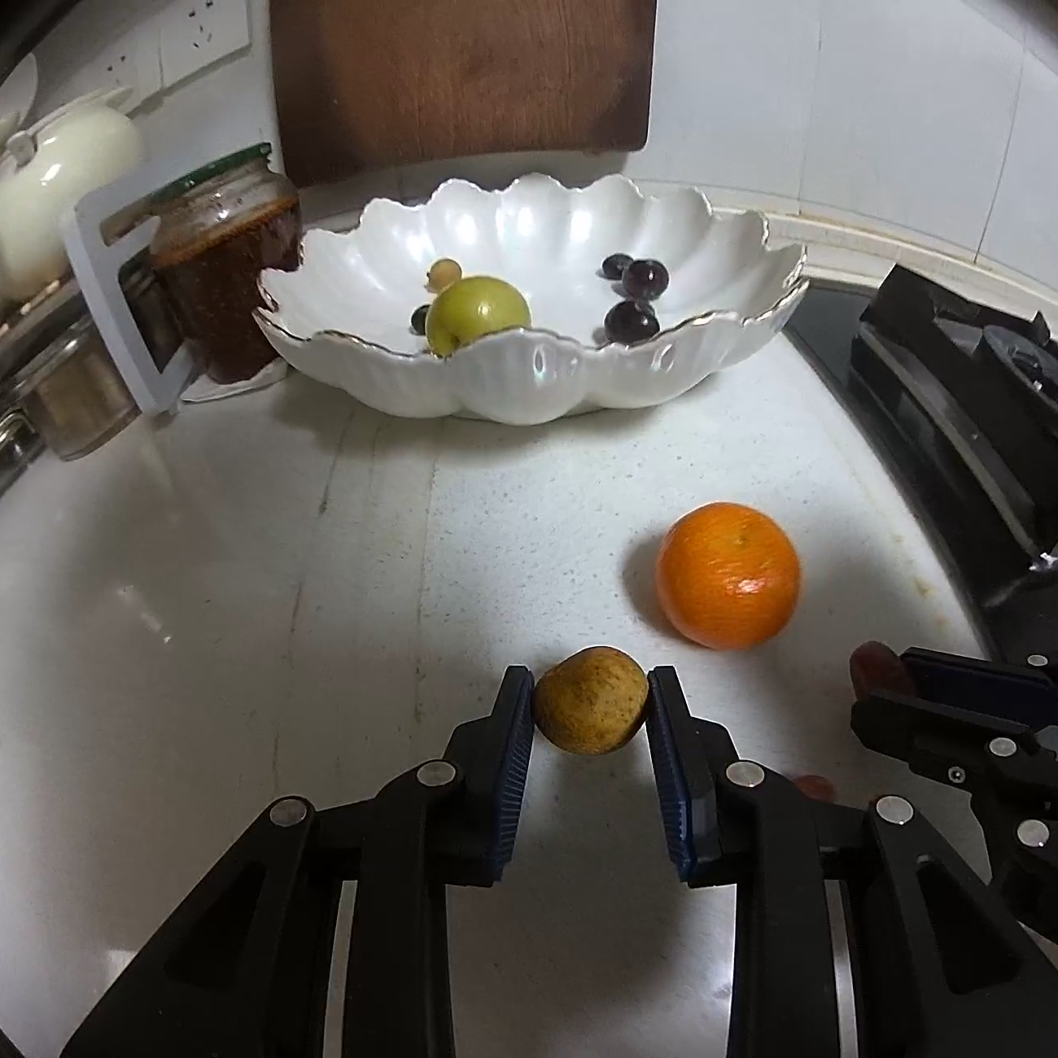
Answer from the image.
> What is the distance between the small tan fruit located at (592, 699) and the green fruit located at (474, 306), measured point to point?
about 17.2 cm
> Ignore everything else; how wide is the small tan fruit located at (592, 699)?
about 2.7 cm
> Pick the farther one: the green fruit located at (474, 306) or the small tan fruit located at (592, 699).
the green fruit
